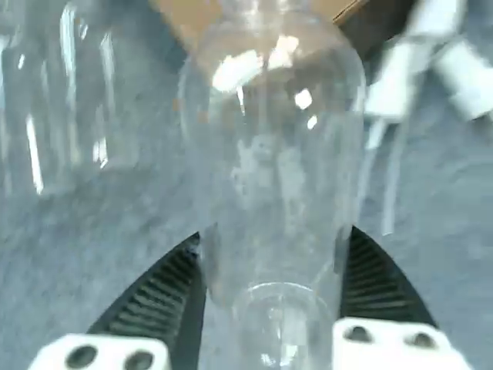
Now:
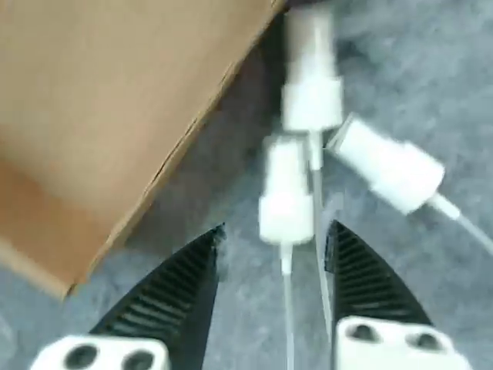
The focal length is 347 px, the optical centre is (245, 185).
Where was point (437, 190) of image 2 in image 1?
out of view
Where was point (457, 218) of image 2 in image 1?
out of view
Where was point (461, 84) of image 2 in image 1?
out of view
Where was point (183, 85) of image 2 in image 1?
out of view
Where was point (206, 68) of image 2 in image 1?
out of view
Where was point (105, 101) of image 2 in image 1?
out of view
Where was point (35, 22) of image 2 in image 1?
out of view
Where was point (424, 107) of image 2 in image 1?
out of view
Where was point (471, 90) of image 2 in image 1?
out of view
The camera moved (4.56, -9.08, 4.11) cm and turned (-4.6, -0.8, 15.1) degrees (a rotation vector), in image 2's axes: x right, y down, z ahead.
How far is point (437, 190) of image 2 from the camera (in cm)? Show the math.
In image 1: out of view, so can't triangulate
Estimated depth: about 14.8 cm
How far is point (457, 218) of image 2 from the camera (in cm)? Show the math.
In image 1: out of view, so can't triangulate
Estimated depth: about 15.0 cm
